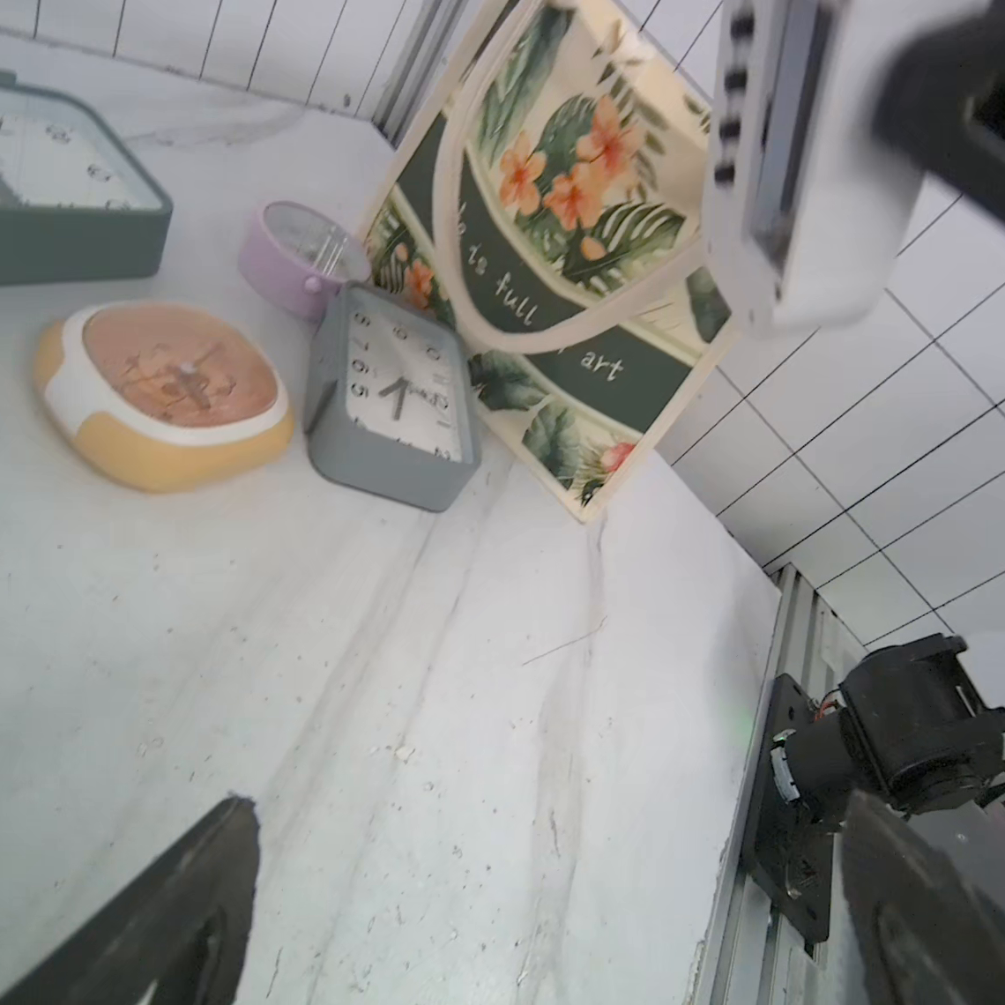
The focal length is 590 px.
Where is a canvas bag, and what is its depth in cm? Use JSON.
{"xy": [532, 233], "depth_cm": 39.3}
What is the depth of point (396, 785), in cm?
27.2
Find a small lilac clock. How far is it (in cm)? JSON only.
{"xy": [302, 258], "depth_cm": 42.0}
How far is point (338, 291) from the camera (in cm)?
40.9
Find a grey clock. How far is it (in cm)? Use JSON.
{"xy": [390, 413], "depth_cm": 35.8}
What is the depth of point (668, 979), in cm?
29.9
